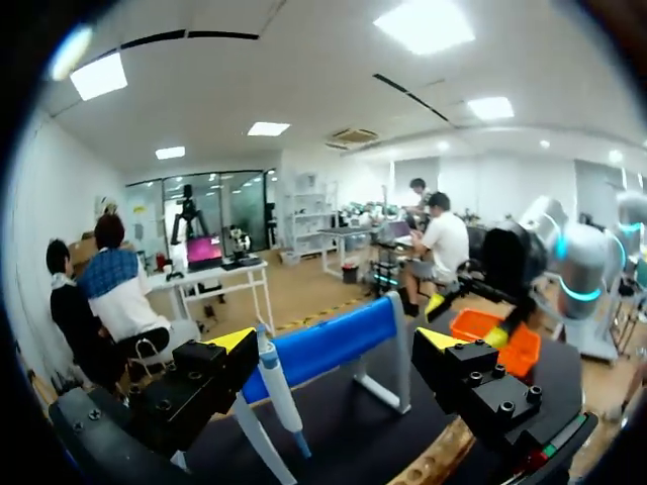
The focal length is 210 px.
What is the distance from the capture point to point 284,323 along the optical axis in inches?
84.40

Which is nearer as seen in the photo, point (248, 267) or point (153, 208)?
point (248, 267)

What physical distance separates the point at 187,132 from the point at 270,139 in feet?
5.71

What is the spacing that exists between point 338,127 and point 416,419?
4.05 meters

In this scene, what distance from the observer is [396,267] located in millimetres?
2748

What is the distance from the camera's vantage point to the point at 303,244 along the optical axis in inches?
185.94

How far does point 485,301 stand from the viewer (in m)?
2.19

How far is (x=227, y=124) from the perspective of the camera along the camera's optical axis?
269.5cm

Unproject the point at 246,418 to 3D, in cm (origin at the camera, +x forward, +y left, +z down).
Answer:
(18.3, 10.4, 19.9)

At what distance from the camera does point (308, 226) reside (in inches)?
191.23

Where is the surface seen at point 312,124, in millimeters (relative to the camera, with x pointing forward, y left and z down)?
(3237, 354, -2213)

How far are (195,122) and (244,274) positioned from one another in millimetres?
2851

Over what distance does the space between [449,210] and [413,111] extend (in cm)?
186.6

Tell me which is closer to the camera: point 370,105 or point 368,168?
point 370,105

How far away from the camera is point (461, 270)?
1750 millimetres

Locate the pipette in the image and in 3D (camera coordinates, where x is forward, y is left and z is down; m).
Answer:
(279, 390), at (0.193, 0.058, 0.149)

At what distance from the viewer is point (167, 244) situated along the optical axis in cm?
415.8

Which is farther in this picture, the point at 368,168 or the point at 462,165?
the point at 368,168
